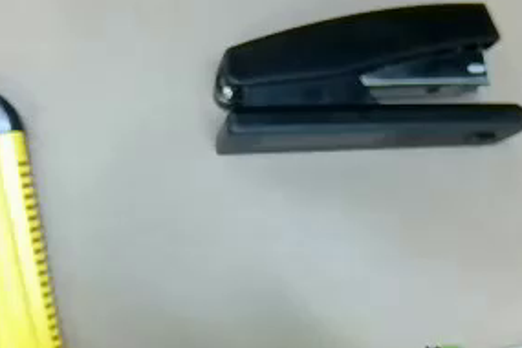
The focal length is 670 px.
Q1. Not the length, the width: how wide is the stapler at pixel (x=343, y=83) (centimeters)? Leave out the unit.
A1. 5.1

